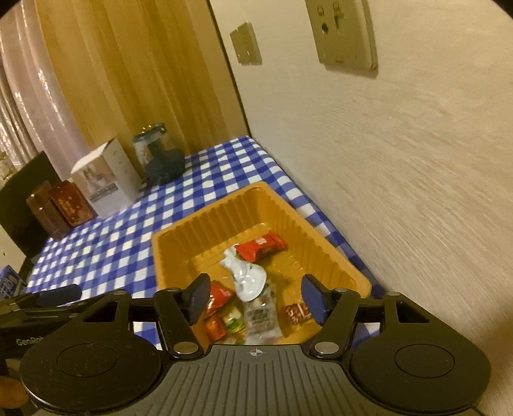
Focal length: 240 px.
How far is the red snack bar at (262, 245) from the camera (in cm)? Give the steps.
Real size ≈ 7.0 cm
Opposite edges: (239, 256), (280, 238)
Size in the image = √((280 - 239)² + (256 - 238)²) = 45 px
Depth = focal length × real size / size in the image = 240 × 7.0 / 45 = 37.3 cm
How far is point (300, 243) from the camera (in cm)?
31.7
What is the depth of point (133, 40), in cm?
46.9
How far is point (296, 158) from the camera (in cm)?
43.3
